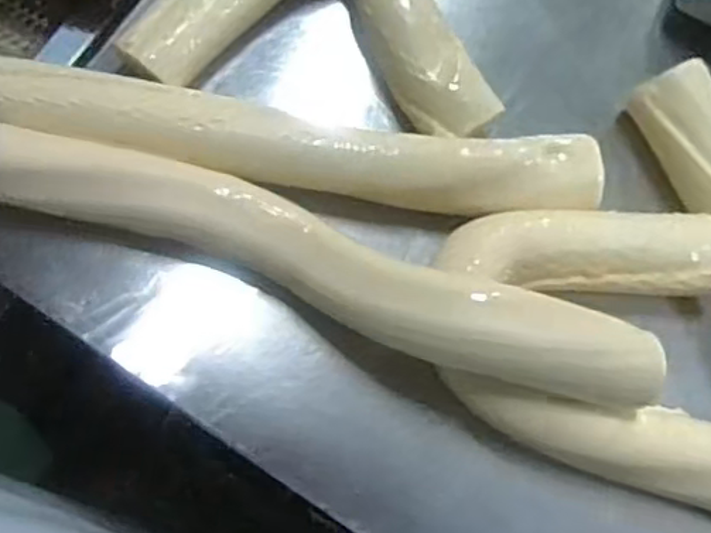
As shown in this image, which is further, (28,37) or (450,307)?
(28,37)

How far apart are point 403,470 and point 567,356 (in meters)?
0.11

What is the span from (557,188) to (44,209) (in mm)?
308

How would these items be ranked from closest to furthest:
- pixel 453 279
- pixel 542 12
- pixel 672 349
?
1. pixel 453 279
2. pixel 672 349
3. pixel 542 12

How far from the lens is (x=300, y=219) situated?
1.495ft

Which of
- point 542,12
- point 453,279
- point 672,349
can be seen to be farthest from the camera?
point 542,12

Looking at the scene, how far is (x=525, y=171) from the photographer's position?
49.8 cm

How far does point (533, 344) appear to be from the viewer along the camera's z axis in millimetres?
456

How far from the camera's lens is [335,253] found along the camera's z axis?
0.45 meters

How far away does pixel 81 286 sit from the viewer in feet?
1.50

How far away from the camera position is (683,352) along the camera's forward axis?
0.51m

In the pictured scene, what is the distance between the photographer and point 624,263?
49.1 cm

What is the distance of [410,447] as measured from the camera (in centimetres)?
47.9

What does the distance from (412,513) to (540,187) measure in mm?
208

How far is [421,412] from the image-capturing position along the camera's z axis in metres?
0.48

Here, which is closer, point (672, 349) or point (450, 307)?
point (450, 307)

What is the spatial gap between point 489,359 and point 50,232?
0.870 ft

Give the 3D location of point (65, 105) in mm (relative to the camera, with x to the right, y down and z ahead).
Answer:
(-169, -95, 443)

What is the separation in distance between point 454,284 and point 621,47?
0.752 ft

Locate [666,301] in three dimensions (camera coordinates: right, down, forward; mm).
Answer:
(186, 21, 520)

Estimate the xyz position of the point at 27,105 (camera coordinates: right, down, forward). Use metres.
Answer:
(-0.191, -0.094, 0.438)

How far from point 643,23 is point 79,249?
41.1cm

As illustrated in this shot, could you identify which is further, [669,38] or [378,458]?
[669,38]
